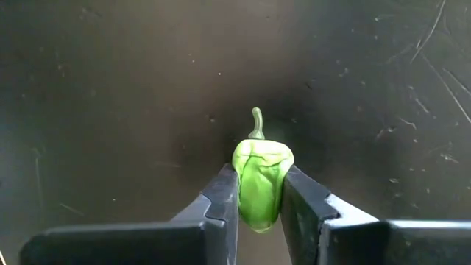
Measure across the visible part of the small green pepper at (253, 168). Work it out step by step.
Real size ≈ 2.1 cm
Edge pixels: (232, 162), (283, 177)
Size in the image = √((283 - 232)² + (177 - 162)²) = 53 px
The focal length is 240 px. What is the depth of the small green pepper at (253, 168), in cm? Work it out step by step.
Depth = focal length × real size / size in the image = 240 × 2.1 / 53 = 9.5 cm
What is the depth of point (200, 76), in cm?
11.2
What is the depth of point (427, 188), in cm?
10.8
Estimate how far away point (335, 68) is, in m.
0.10
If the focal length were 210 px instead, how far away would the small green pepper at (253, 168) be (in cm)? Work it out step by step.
Depth = focal length × real size / size in the image = 210 × 2.1 / 53 = 8.3 cm
